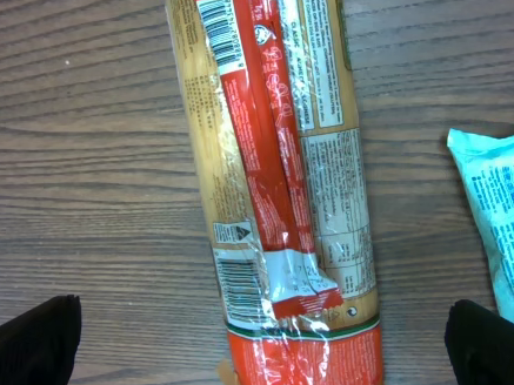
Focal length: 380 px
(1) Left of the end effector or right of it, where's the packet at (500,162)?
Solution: right
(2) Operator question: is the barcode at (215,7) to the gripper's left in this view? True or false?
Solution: true
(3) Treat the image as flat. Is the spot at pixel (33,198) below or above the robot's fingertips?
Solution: above
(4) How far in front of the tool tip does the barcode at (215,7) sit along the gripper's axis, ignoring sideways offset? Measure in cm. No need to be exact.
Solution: around 10 cm
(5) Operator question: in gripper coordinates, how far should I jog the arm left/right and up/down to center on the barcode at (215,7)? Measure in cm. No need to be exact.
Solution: left: 2 cm; up: 7 cm
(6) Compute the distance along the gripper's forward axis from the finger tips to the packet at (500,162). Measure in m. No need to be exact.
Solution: around 0.09 m
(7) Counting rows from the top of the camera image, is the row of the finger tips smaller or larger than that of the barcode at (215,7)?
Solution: larger
